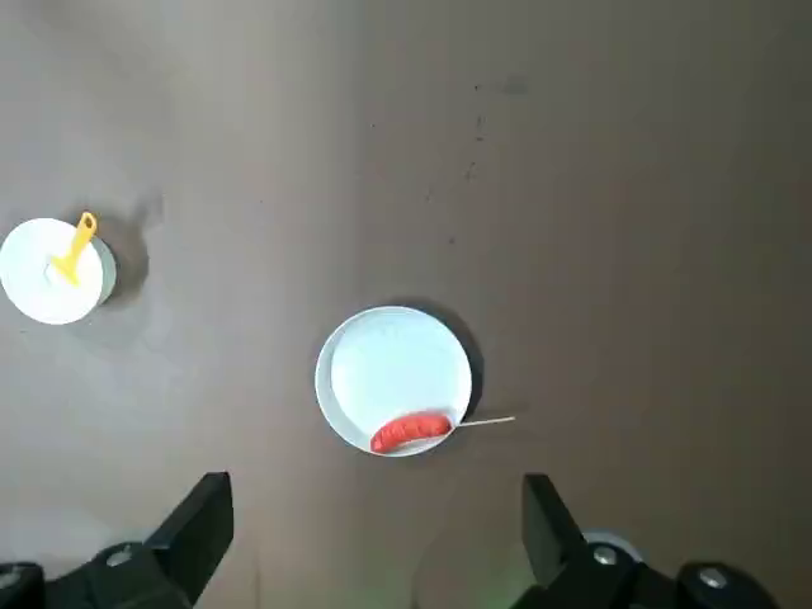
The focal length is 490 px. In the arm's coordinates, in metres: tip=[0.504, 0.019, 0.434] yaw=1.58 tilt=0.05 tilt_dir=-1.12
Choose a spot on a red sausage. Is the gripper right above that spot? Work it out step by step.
Red sausage: at (419, 425)
Spot straight below the gripper: (416, 303)
Offset right in the picture ~ 0.003 m
Offset up in the picture ~ -0.140 m
Picture right, in the arm's axes = (cos(yaw), sin(yaw)) = (cos(1.58), sin(1.58)) = (-0.009, 1.000)
Picture up, in the arm's axes = (-sin(yaw), cos(yaw)) = (-1.000, -0.009)
Move = offset right * picture right + offset up * picture up = 0.003 * (-0.009, 1.000) + (-0.140) * (-1.000, -0.009) = (0.140, 0.004) m
Target = tip + move = (0.504, 0.019) + (0.140, 0.004) = (0.644, 0.023) m
Distance to move = sqrt(0.140**2 + 0.004**2) = 0.140 m
Lined up (within 0.02 m)? 0.140 >= 0.02, so no
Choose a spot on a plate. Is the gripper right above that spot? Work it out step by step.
Plate: at (393, 362)
Spot straight below the gripper: (416, 303)
Offset right in the picture ~ -0.028 m
Offset up in the picture ~ -0.070 m
Picture right, in the arm's axes = (cos(yaw), sin(yaw)) = (cos(1.58), sin(1.58)) = (-0.009, 1.000)
Picture up, in the arm's axes = (-sin(yaw), cos(yaw)) = (-1.000, -0.009)
Move = offset right * picture right + offset up * picture up = -0.028 * (-0.009, 1.000) + (-0.070) * (-1.000, -0.009) = (0.070, -0.027) m
Target = tip + move = (0.504, 0.019) + (0.070, -0.027) = (0.574, -0.008) m
Distance to move = sqrt(0.070**2 + (-0.027)**2) = 0.075 m
Lined up (within 0.02 m)? 0.075 >= 0.02, so no
